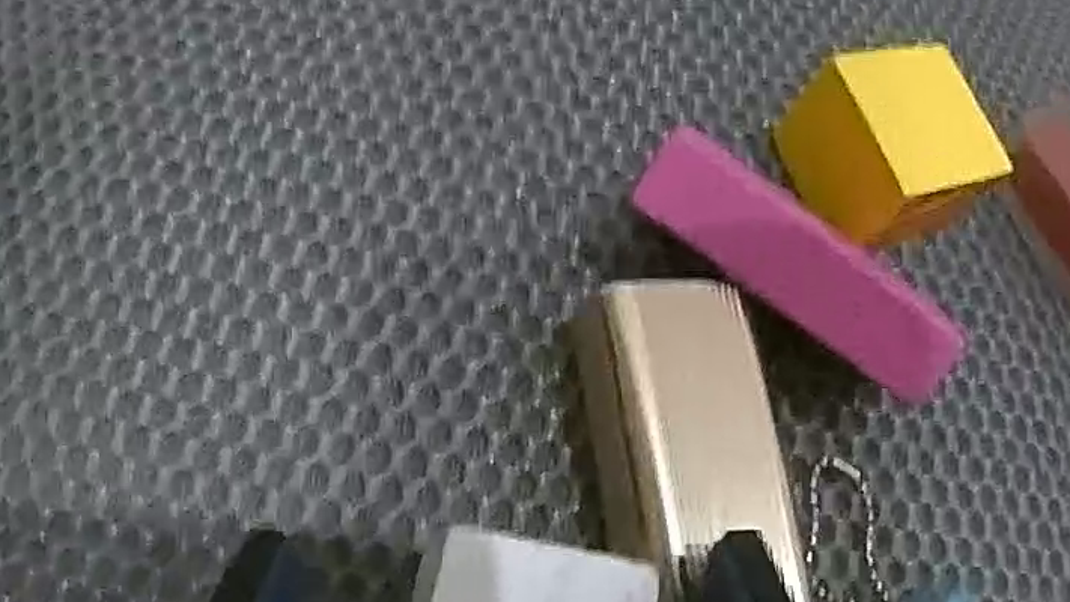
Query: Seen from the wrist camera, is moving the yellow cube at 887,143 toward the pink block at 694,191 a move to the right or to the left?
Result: Left
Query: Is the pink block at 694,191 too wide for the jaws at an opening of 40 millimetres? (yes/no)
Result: No
